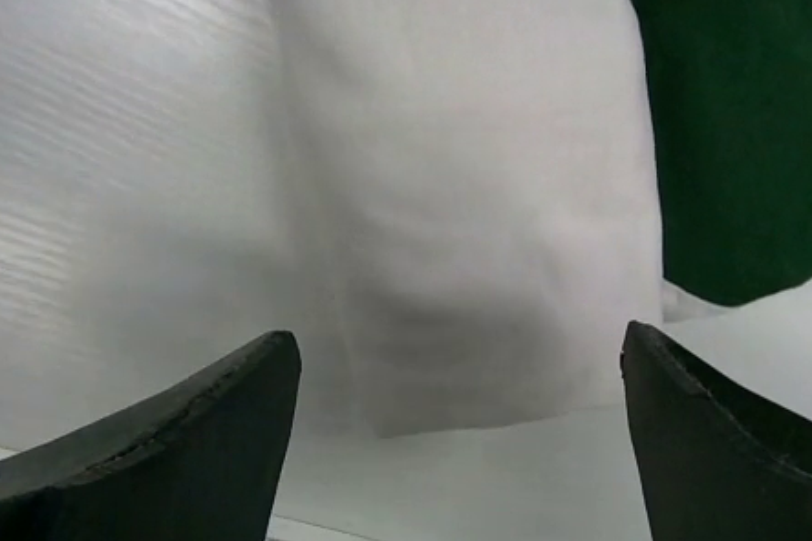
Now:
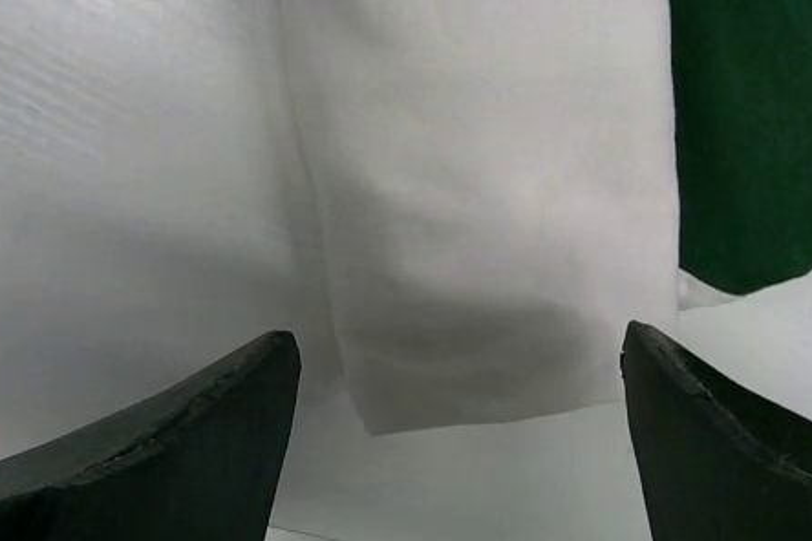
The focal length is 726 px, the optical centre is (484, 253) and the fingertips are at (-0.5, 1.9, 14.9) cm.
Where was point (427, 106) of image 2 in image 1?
[409, 142]
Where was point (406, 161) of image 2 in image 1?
[395, 190]
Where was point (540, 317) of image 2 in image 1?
[527, 329]
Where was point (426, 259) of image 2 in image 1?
[418, 276]
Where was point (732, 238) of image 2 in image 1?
[721, 252]
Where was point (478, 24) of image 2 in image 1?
[451, 68]
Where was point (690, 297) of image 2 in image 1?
[679, 309]
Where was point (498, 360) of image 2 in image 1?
[490, 369]
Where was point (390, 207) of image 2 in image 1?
[381, 231]
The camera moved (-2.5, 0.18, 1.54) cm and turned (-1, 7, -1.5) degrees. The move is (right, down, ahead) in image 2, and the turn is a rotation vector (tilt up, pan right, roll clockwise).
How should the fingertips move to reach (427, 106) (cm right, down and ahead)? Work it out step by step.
In image 1: (409, 142)
Lens distortion: small
With the camera's turn undone = (409, 142) rotated by (1, -7, 1.5) degrees = (321, 123)
Disparity in x = 321 - 427 = -106 px
Pixels from centre = 321 - 484 = -163 px
Depth = (focal length * move right - pixels from centre * move ahead) / disparity = (726 * (-2.5) - (-163) * 1.54) / (-106) = (-1815 - (-251.02)) / (-106) = -1563.98 / (-106) = 14.8 cm
Right of the camera = (x - centre x) * depth / focal length = (427 - 484) * 14.8 / 726 = -1.2 cm
Down from the camera = (y - centre y) * depth / focal length = (106 - 253) * 14.8 / 726 = -3.0 cm
Offset = (right, down, depth) - fingertips = (-1.2, -3.0, 14.8) - (-0.5, 1.9, 14.9) = (-0.7, -4.9, -0.1) cm
Is that point where the fingertips would close? no
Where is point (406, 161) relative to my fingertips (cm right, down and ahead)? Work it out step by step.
In image 1: (395, 190)
Lens distortion: small
With the camera's turn undone = (395, 190) rotated by (1, -7, 1.5) degrees = (305, 172)
Disparity in x = 305 - 406 = -101 px
Pixels from centre = 305 - 484 = -179 px
Depth = (focal length * move right - pixels from centre * move ahead) / disparity = (726 * (-2.5) - (-179) * 1.54) / (-101) = (-1815 - (-275.66)) / (-101) = -1539.34 / (-101) = 15.2 cm
Right of the camera = (x - centre x) * depth / focal length = (406 - 484) * 15.2 / 726 = -1.6 cm
Down from the camera = (y - centre y) * depth / focal length = (161 - 253) * 15.2 / 726 = -1.9 cm
Offset = (right, down, depth) - fingertips = (-1.6, -1.9, 15.2) - (-0.5, 1.9, 14.9) = (-1.1, -3.8, 0.3) cm
Is that point where the fingertips would close? no
